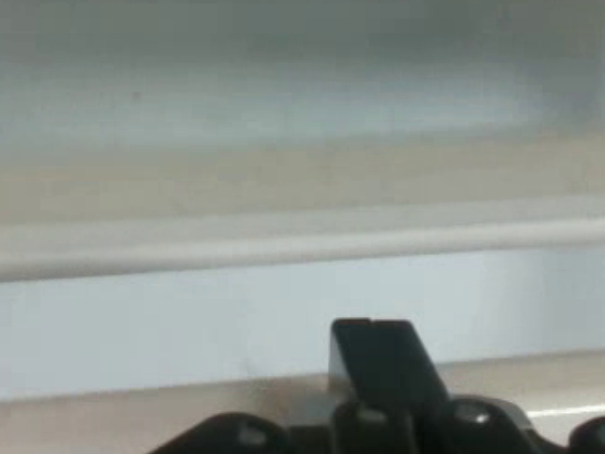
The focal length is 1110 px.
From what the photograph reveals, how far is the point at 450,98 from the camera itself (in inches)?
17.55

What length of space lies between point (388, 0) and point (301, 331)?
14.7 centimetres

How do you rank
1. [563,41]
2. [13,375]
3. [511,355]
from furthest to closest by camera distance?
[563,41] > [511,355] > [13,375]

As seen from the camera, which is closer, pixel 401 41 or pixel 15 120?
pixel 15 120

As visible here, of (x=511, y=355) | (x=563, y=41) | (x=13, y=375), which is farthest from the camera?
(x=563, y=41)

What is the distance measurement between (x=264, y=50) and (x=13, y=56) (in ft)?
0.316

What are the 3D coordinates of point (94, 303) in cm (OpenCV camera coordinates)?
(-7.0, 2.6, 37.5)

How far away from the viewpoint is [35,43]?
406 mm

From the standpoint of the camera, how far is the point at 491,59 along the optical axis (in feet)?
1.504

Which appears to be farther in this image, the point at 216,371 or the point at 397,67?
the point at 397,67

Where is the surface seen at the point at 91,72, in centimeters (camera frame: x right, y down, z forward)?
(-7.8, -5.7, 40.7)

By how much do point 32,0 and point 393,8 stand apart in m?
0.145

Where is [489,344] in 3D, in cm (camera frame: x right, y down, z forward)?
(6.6, 4.2, 41.0)

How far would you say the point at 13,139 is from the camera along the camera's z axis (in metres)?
0.389

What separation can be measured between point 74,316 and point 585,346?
0.184 m

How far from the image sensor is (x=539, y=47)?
0.467 metres

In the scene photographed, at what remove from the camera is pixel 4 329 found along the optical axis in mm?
363

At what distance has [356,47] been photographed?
443 millimetres

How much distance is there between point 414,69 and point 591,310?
11.3 centimetres

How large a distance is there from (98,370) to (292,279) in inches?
3.02

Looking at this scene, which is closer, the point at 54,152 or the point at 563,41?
the point at 54,152

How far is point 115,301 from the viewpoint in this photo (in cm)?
37.7

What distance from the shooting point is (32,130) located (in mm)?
392
